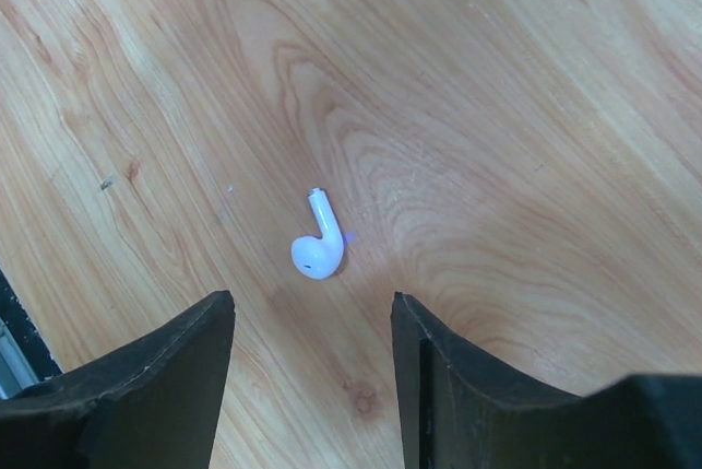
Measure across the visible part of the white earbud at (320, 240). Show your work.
Actual size ≈ 2.7 cm
Opposite edges: (308, 277), (331, 209)
Size in the image = √((331 - 308)² + (277 - 209)²) = 72 px
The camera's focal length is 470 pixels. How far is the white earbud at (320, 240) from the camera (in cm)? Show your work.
Distance = focal length · actual size / size in the image = 470 · 2.7 / 72 = 17.6 cm
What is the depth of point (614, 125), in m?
0.143
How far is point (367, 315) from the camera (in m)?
0.170
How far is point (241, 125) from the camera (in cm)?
18.0
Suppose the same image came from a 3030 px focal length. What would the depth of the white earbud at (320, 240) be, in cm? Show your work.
Distance = focal length · actual size / size in the image = 3030 · 2.7 / 72 = 113.6 cm
